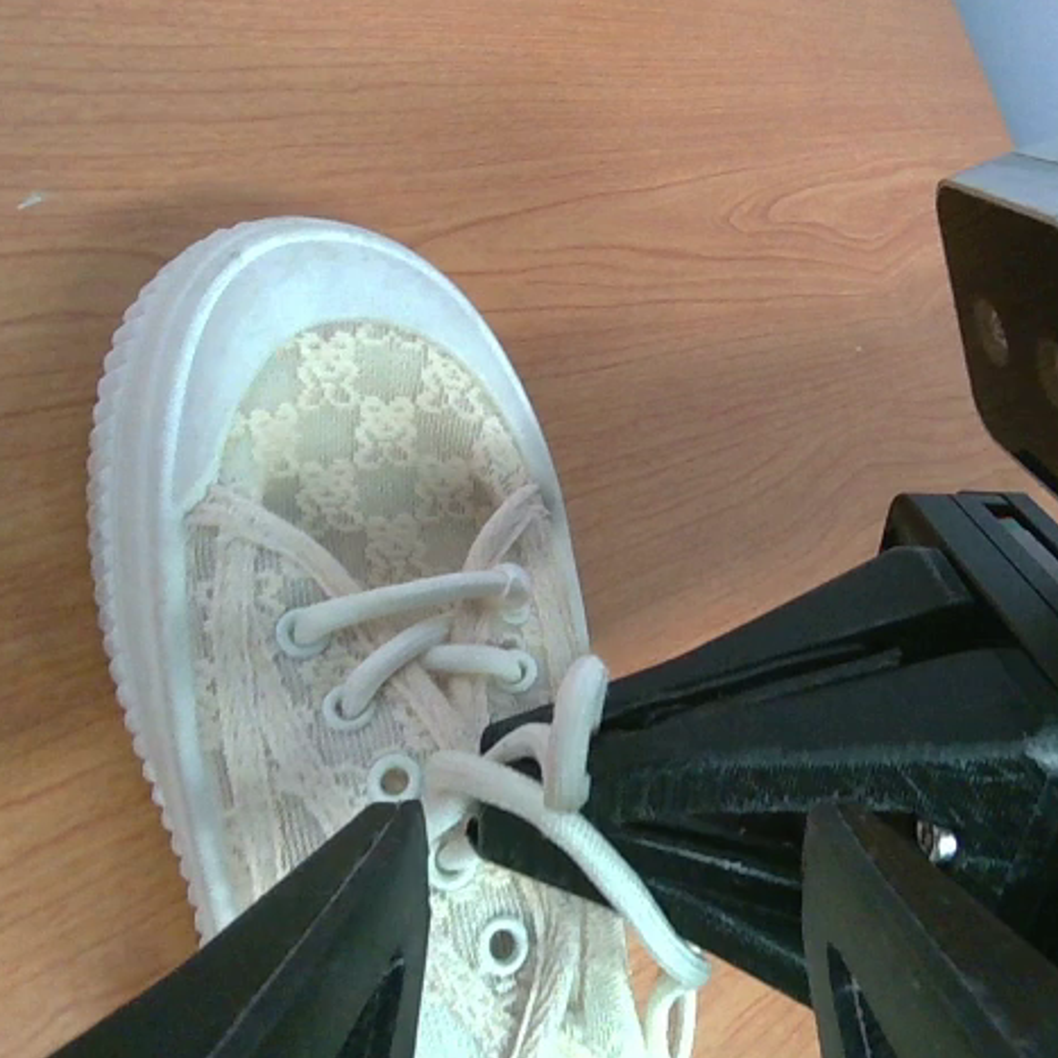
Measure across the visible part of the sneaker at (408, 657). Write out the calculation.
Actual size ≈ 9.1 cm
Edges: (127, 719), (582, 619)
Size in pixels = √((582 − 127)² + (719 − 619)²) = 466 px
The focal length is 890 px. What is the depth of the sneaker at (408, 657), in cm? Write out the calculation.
Depth = focal length × actual size ÷ size in pixels = 890 × 9.1 ÷ 466 = 17.4 cm
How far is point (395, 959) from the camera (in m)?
0.08
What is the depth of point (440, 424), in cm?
18.6
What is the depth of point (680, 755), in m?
0.12
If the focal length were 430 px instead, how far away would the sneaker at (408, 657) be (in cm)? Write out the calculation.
Depth = focal length × actual size ÷ size in pixels = 430 × 9.1 ÷ 466 = 8.4 cm
